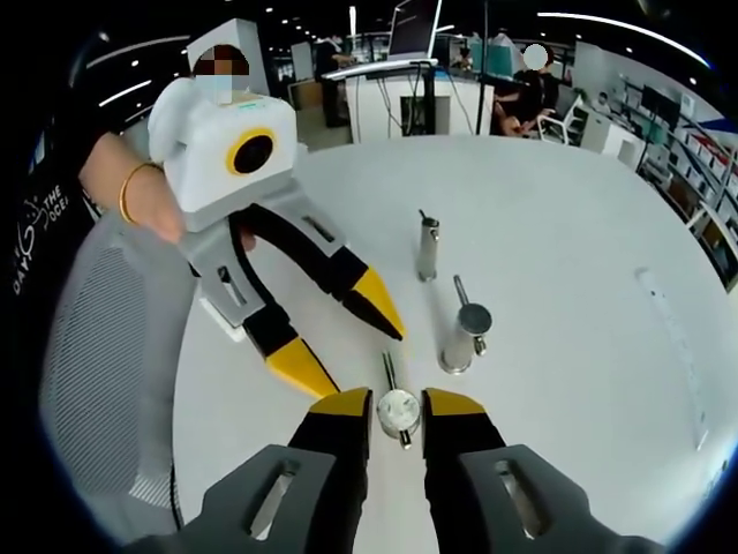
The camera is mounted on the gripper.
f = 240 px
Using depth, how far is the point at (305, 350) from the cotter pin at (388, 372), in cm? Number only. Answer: 7.9
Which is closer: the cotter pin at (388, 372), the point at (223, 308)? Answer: point at (223, 308)
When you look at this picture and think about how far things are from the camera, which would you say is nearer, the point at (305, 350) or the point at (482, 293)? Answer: point at (305, 350)
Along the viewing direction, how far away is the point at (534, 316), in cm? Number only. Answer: 19.0
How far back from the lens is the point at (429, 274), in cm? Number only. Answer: 21.5
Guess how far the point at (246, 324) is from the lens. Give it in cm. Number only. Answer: 10.7
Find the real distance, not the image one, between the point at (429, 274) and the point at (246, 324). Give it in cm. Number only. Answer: 15.6
